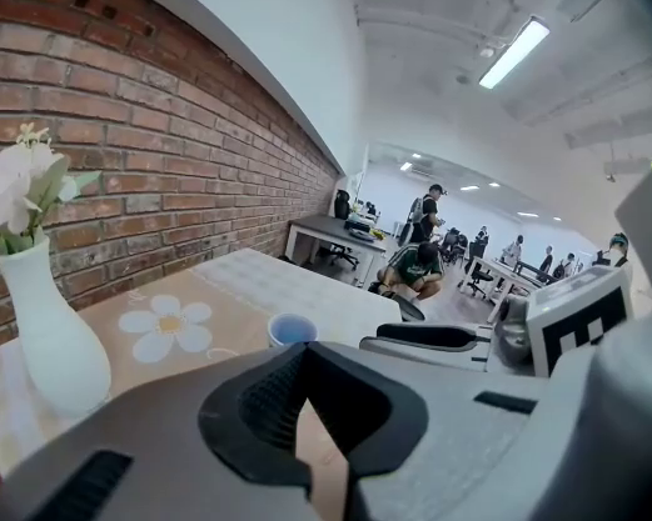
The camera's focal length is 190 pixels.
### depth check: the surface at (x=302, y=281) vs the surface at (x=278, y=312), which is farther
the surface at (x=302, y=281)

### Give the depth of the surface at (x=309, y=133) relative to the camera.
112.9 centimetres

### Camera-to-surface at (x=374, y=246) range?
143.1 centimetres

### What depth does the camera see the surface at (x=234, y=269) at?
50.9 centimetres

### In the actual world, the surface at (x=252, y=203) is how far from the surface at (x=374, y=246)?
93.9 centimetres

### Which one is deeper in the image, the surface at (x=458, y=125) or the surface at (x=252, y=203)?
the surface at (x=458, y=125)

